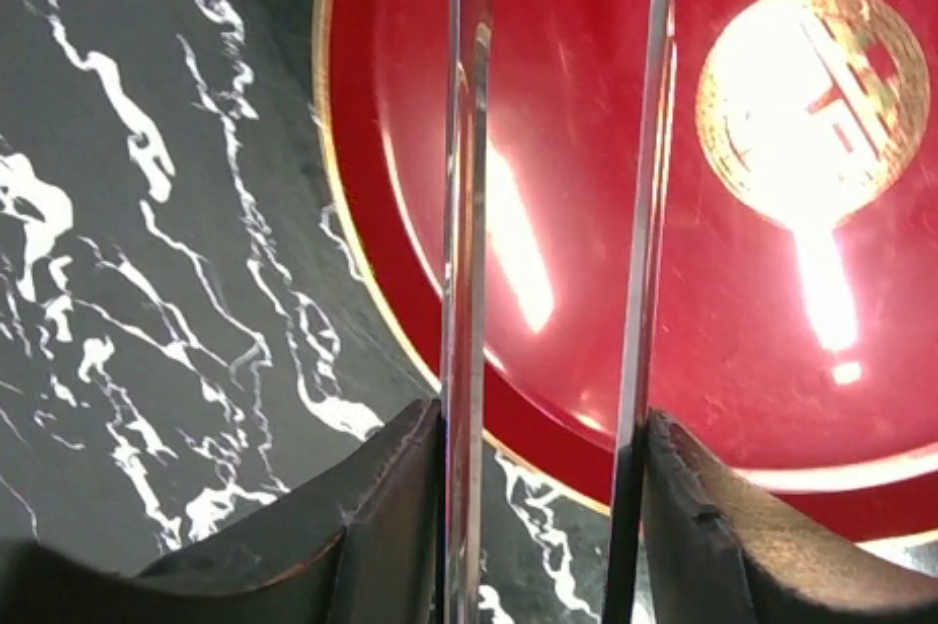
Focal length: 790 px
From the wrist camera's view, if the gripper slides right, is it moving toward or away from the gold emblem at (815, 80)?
toward

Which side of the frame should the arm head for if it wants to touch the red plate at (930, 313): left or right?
right

